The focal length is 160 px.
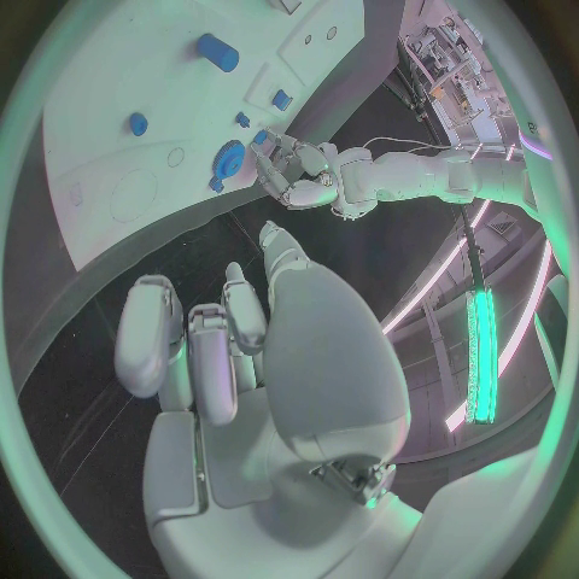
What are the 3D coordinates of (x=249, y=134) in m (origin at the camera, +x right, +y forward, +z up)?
(-0.061, 0.231, 0.215)

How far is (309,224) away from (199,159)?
880 millimetres

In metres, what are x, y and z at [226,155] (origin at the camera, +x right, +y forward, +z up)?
(-0.091, 0.213, 0.168)

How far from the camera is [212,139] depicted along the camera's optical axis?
0.180m

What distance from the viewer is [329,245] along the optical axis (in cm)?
104.3

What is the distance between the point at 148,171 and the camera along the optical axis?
0.130 meters

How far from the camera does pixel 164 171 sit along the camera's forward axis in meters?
0.151

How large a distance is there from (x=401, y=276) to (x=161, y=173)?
1.401 metres

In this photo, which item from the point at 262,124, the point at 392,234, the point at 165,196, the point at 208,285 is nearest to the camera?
the point at 165,196

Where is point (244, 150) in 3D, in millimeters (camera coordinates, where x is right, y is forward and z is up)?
(-68, 237, 191)

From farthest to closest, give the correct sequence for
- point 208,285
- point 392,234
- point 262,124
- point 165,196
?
point 392,234 → point 208,285 → point 262,124 → point 165,196

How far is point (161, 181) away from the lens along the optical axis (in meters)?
0.156

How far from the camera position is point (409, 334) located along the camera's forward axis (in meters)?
2.100

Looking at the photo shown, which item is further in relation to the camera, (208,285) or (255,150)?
(208,285)

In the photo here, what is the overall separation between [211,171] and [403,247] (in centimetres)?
126.2

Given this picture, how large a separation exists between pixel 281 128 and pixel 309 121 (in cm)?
11.8

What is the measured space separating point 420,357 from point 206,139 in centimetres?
304.7

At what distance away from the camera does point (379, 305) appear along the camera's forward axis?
1.162 meters

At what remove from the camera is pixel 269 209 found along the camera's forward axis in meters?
0.980

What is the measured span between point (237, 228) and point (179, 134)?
3.066ft

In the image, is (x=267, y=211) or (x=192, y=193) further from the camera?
(x=267, y=211)

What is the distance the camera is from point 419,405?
1814 mm

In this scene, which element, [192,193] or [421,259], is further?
[421,259]
